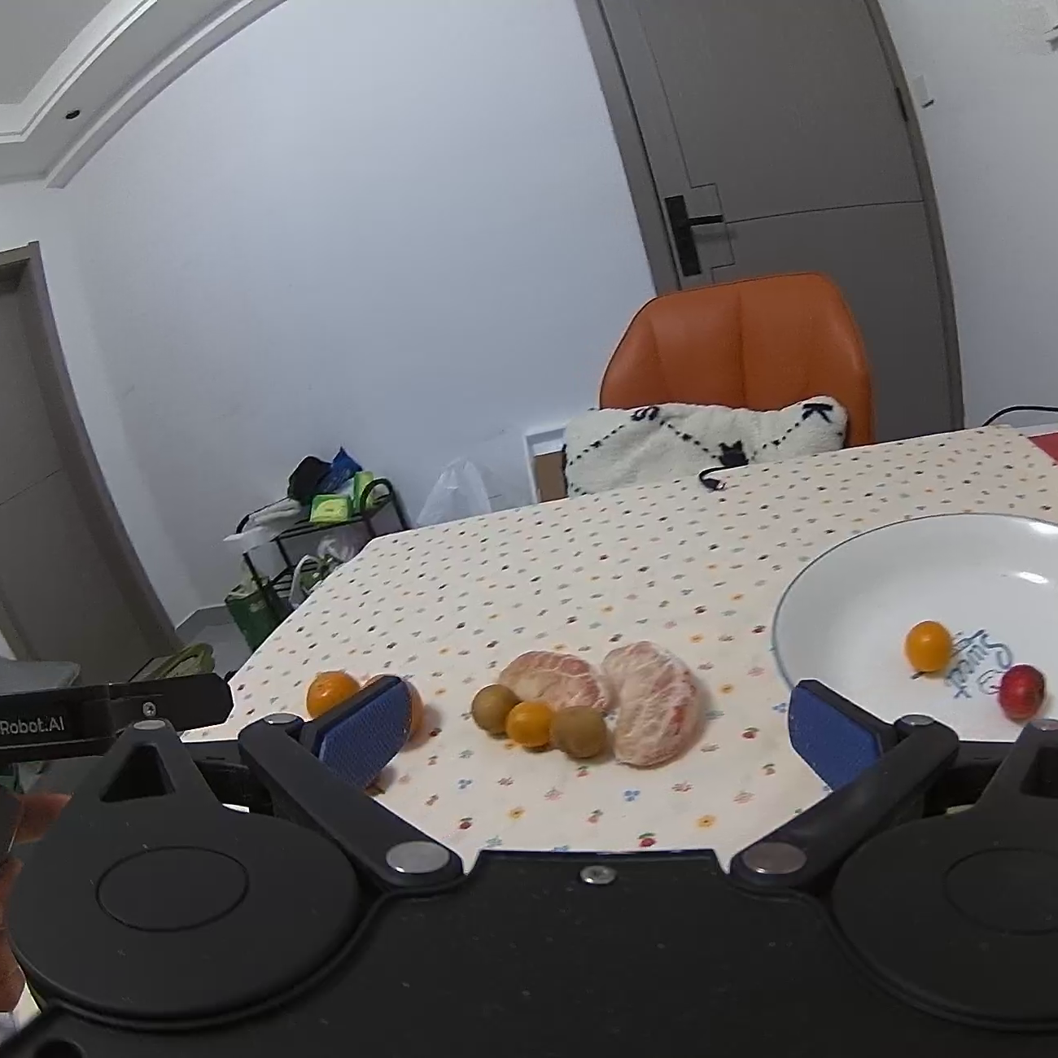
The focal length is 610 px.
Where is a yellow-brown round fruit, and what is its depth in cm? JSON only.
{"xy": [578, 729], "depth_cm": 27.5}
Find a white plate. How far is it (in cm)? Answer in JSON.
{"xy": [1020, 589], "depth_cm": 27.5}
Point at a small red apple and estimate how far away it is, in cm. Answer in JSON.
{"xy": [1020, 696], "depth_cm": 20.4}
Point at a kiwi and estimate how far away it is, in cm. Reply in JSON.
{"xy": [491, 703], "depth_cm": 30.8}
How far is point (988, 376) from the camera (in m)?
1.362
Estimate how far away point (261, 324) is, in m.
1.802
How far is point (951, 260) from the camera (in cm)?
138.8
